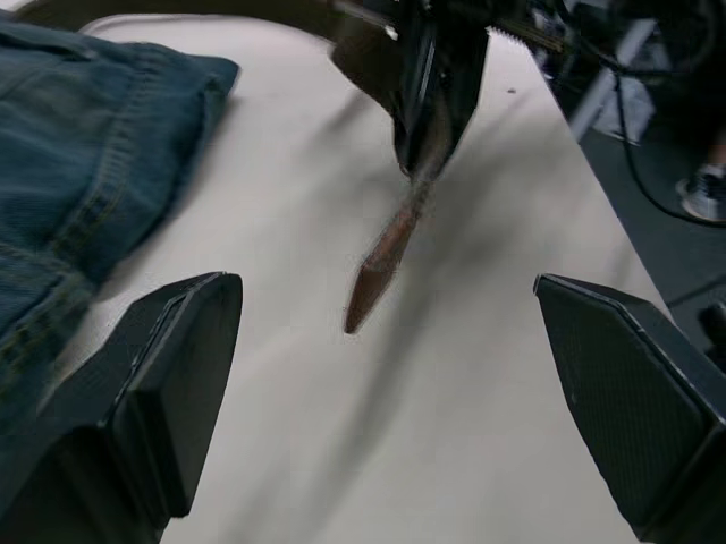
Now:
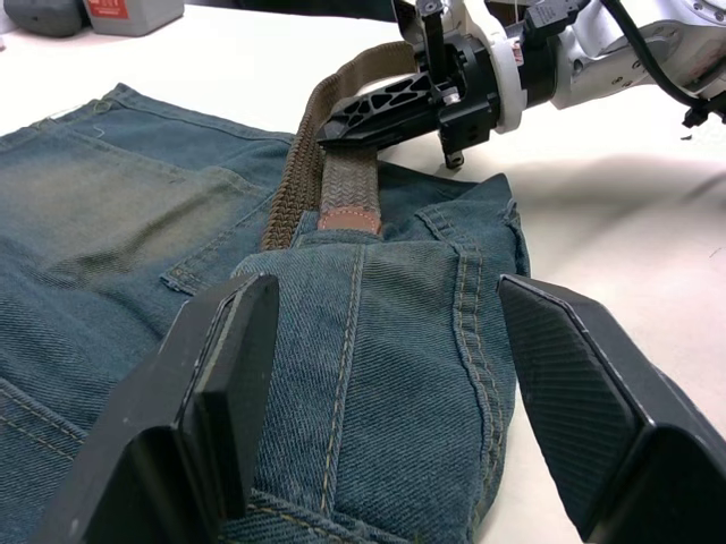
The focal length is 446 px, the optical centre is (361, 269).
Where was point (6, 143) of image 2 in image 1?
out of view
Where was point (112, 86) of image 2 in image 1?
out of view
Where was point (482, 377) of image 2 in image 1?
moved
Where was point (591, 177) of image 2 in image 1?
hidden
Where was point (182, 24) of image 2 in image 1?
out of view
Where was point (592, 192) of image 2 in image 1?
hidden
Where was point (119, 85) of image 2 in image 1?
out of view
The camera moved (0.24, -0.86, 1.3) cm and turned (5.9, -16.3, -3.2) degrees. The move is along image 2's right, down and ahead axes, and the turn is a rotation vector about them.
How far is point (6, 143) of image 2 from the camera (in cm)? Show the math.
Match in image 1: out of view, so can't triangulate
Depth by eye ≈ 33.5 cm
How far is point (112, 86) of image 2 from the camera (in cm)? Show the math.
Match in image 1: out of view, so can't triangulate
Depth by eye ≈ 41.8 cm
